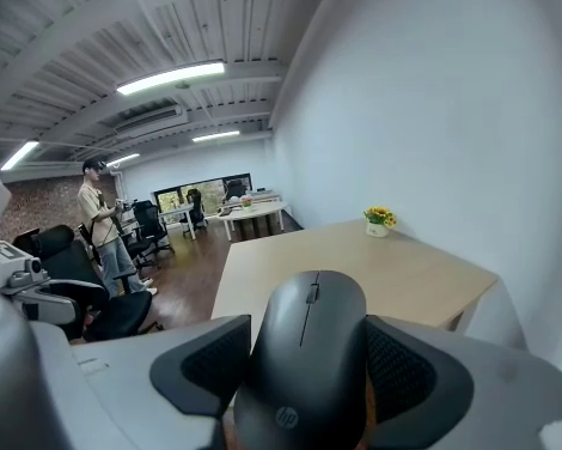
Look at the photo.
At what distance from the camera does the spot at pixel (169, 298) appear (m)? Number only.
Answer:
2.01
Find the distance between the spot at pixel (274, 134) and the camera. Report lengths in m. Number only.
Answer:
4.64
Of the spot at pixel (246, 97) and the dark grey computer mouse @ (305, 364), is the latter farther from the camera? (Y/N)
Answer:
N.
